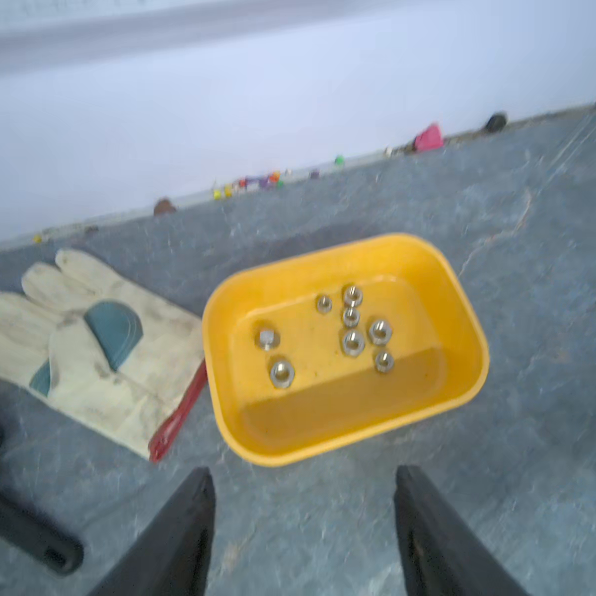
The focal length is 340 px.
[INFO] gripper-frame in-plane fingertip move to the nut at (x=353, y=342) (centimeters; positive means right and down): [5.8, 11.9]
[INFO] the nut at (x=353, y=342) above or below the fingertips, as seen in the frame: above
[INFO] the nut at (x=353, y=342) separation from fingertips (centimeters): 27.2
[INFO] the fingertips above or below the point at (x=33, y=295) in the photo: below
